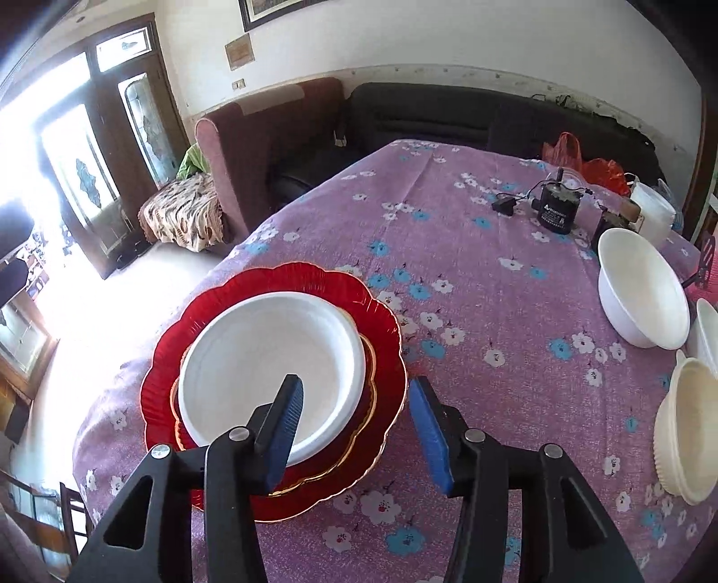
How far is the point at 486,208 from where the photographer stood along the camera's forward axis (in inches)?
13.53

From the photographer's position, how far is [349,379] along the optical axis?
15.6 cm

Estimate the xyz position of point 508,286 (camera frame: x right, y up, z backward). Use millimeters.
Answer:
(155, 23, -246)

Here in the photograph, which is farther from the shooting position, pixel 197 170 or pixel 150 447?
pixel 197 170

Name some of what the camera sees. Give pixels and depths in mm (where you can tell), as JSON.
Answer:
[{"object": "white bowl", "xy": [642, 287]}, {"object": "large red scalloped plate", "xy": [189, 332], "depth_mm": 210}, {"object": "white plate", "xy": [269, 359], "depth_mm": 199}, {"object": "cream ribbed bowl", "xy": [687, 431]}]

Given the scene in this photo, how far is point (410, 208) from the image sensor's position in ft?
1.169

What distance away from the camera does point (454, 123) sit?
3.528ft

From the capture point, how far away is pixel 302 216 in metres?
0.351

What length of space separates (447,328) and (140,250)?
2822 millimetres

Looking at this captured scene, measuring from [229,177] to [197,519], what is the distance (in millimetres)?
1281

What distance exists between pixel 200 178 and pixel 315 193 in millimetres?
2068

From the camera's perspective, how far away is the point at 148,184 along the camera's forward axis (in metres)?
2.077

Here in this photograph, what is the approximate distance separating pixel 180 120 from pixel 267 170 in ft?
7.342

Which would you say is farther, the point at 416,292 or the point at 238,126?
the point at 238,126

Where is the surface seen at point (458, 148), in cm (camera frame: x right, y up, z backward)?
(23.1, 35.6, -50.3)

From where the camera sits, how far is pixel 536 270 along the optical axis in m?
0.255

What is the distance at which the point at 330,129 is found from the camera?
4.606 ft

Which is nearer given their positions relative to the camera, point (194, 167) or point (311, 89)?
point (311, 89)
